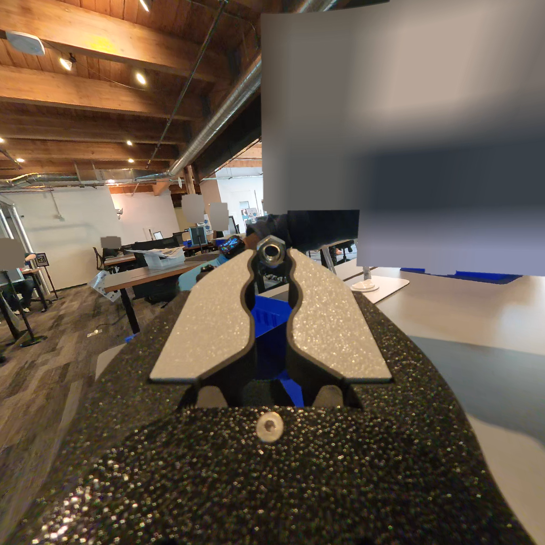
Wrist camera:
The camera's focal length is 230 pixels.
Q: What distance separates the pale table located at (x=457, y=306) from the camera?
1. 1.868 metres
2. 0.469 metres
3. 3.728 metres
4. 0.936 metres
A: 2
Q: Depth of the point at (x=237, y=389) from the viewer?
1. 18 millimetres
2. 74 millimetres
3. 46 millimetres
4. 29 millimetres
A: 2
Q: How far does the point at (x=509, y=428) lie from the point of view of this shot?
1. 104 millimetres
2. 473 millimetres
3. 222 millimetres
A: 3
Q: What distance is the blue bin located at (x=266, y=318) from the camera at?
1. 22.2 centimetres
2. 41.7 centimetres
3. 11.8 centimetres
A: 2
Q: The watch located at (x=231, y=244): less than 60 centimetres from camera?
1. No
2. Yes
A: 2
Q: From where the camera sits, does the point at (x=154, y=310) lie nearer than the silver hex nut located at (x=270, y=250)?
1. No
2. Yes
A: 1
